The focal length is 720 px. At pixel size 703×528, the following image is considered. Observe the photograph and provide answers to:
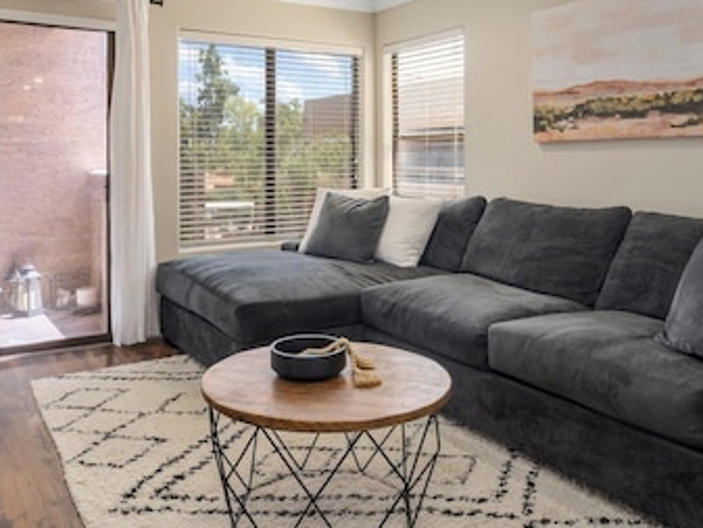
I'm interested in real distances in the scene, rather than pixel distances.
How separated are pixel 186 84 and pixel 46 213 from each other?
1255 millimetres

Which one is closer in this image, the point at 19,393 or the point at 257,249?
the point at 19,393

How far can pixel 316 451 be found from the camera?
2.91 meters

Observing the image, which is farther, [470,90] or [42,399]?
[470,90]

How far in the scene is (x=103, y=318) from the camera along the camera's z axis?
472cm

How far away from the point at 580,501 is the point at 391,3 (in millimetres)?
3999

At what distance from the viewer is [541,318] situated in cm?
304

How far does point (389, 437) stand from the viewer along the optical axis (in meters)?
2.90

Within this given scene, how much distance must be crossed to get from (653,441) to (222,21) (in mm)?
3846

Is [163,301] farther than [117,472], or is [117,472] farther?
[163,301]

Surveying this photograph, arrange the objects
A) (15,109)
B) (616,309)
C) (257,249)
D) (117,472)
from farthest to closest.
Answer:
(257,249)
(15,109)
(616,309)
(117,472)

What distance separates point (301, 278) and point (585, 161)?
1.67 metres

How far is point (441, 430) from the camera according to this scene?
10.4ft

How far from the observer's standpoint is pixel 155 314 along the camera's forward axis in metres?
4.71

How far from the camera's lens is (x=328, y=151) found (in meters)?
5.51

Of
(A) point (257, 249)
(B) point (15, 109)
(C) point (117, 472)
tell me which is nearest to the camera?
(C) point (117, 472)

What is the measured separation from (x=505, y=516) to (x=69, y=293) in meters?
3.30

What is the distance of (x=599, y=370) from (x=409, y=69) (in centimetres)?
342

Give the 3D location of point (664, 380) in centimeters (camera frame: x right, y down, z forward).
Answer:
(96, 36, 227)

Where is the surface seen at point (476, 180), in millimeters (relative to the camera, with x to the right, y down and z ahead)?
(810, -547, 4729)

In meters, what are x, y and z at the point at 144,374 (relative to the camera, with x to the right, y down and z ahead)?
(-1.15, 0.61, 3.96)

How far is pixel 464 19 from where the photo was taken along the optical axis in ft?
15.4

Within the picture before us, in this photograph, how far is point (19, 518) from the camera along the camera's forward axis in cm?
238
